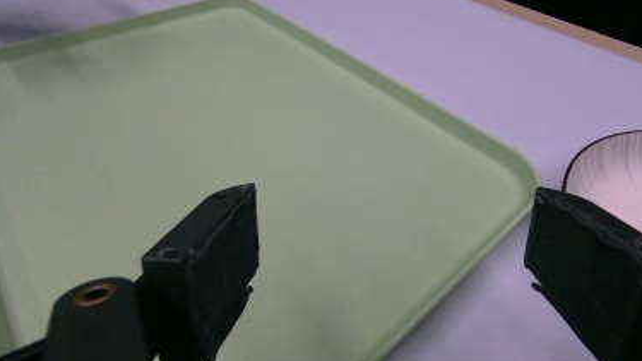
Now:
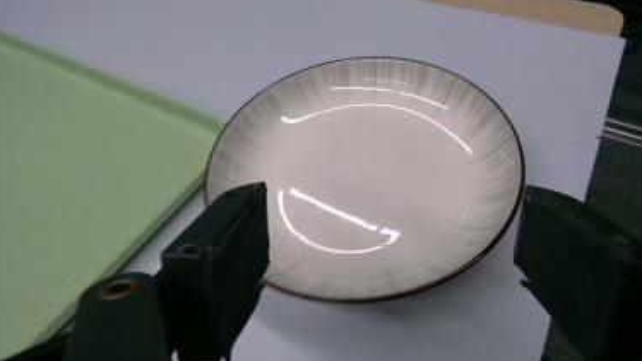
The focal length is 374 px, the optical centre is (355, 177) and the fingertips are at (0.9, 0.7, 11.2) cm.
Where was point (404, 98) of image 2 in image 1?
out of view
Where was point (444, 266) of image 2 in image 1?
out of view
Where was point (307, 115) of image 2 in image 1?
[627, 185]
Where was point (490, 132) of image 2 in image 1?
out of view
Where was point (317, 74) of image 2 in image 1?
out of view
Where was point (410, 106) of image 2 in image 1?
out of view
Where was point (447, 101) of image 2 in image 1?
out of view
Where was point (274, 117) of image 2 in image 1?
[596, 176]
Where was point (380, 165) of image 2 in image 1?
out of view
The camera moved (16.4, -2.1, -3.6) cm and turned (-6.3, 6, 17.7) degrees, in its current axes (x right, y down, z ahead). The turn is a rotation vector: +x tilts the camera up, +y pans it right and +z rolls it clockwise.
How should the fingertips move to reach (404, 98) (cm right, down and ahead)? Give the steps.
Same point in image 1: out of view, so can't triangulate
Estimated depth ≈ 27.0 cm
Right of the camera = (x - centre x) × depth / focal length = (404 - 355) × 27.0 / 374 = 3.5 cm
Down from the camera = (y - centre y) × depth / focal length = (98 - 177) × 27.0 / 374 = -5.7 cm
From the fingertips = (right, down, depth) - fingertips = (3.5, -5.7, 27.0) - (0.9, 0.7, 11.2) = (2.6, -6.4, 15.8) cm
Between the fingers? no
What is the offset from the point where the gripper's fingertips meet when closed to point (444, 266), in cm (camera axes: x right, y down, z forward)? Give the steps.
Same point in image 1: out of view, so can't triangulate
Estimated depth ≈ 19.5 cm
Right of the camera = (x - centre x) × depth / focal length = (444 - 355) × 19.5 / 374 = 4.6 cm
Down from the camera = (y - centre y) × depth / focal length = (266 - 177) × 19.5 / 374 = 4.6 cm
From the fingertips = (right, down, depth) - fingertips = (4.6, 4.6, 19.5) - (0.9, 0.7, 11.2) = (3.7, 3.9, 8.3) cm
Between the fingers? no
